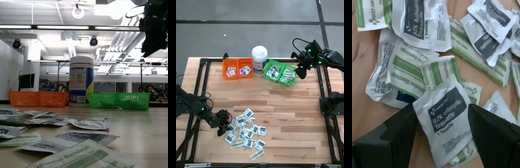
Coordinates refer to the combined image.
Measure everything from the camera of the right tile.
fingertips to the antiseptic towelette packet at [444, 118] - 7 millimeters
